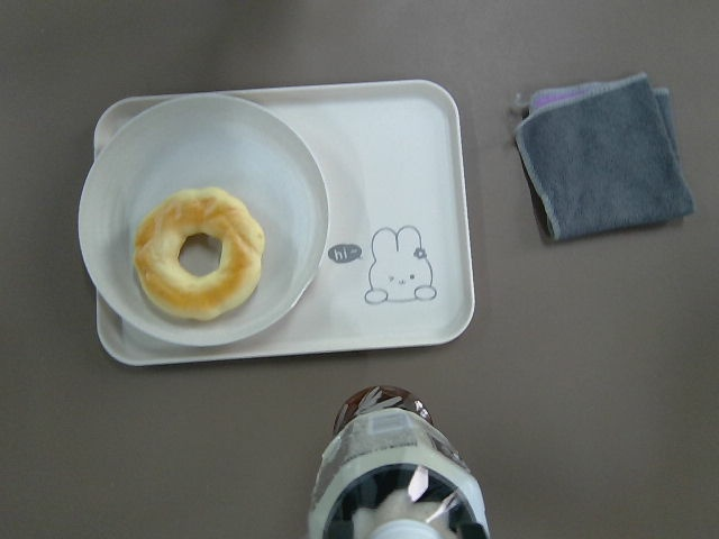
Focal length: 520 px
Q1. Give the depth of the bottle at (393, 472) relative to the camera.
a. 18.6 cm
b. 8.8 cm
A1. a. 18.6 cm

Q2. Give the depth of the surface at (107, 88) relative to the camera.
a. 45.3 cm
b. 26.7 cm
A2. a. 45.3 cm

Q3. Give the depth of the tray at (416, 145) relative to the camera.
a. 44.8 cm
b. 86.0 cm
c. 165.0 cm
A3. a. 44.8 cm

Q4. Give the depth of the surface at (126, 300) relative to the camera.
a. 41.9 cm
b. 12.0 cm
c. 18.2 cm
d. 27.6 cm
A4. a. 41.9 cm

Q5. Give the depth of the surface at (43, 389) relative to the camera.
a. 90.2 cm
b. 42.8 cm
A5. b. 42.8 cm

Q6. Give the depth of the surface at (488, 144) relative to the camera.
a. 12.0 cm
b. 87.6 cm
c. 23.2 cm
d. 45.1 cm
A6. d. 45.1 cm

